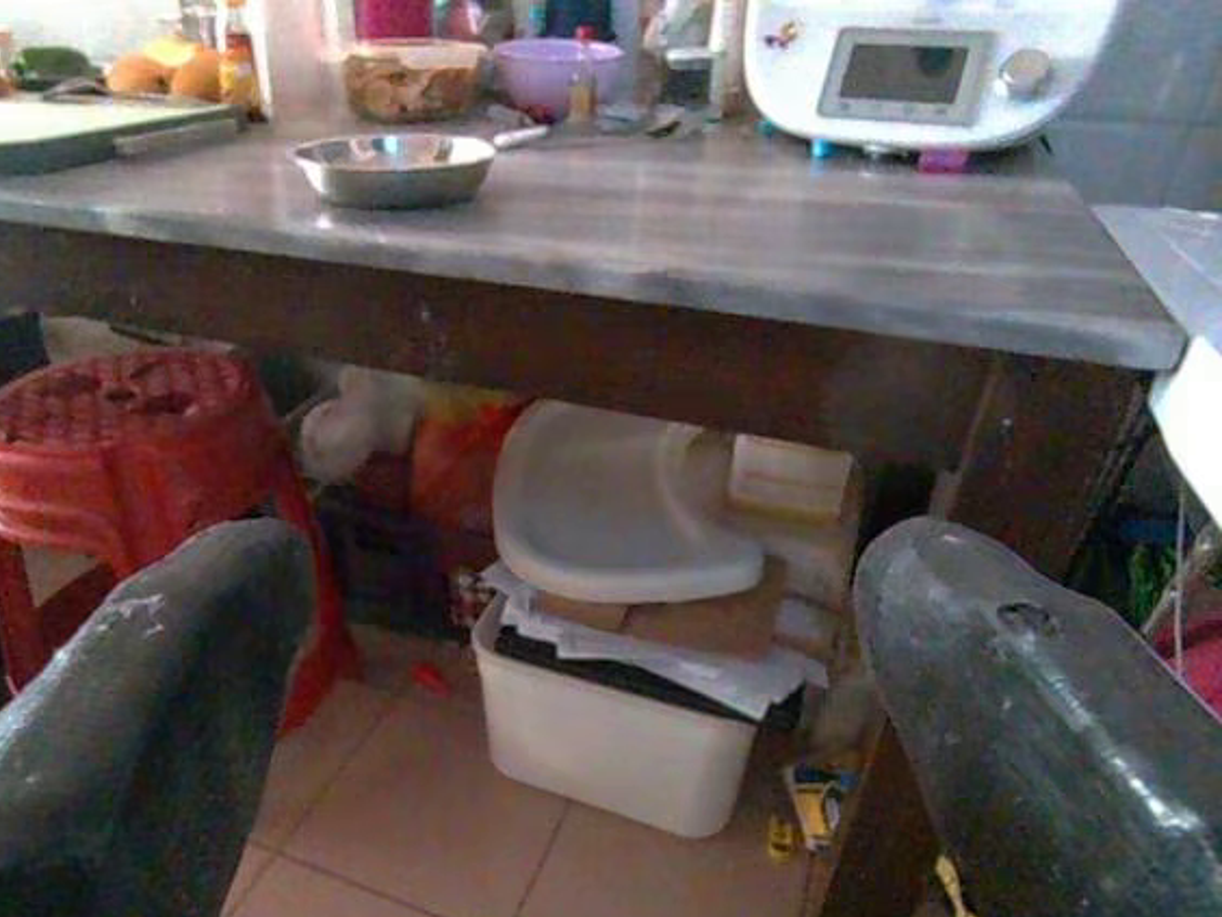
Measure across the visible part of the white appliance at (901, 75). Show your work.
Physical size ≈ 25.7 cm
Endpoints: (746, 75), (1088, 75)
Apparent size = 1088 - 746 = 342 px
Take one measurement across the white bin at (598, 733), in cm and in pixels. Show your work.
Physical size ≈ 30.5 cm
Endpoints: (479, 673), (734, 802)
Apparent size = √((734 - 479)² + (802 - 673)²) = 286 px
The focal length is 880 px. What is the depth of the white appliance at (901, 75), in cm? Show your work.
Depth = focal length · physical size / apparent size = 880 · 25.7 / 342 = 66.1 cm
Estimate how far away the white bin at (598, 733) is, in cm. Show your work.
Depth = focal length · physical size / apparent size = 880 · 30.5 / 286 = 93.8 cm
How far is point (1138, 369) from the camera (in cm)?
38.8
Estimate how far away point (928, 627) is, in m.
0.085
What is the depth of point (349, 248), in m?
0.490
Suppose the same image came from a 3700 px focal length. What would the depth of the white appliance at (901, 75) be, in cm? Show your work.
Depth = focal length · physical size / apparent size = 3700 · 25.7 / 342 = 278.0 cm
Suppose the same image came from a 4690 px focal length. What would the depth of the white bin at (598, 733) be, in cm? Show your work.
Depth = focal length · physical size / apparent size = 4690 · 30.5 / 286 = 500.2 cm
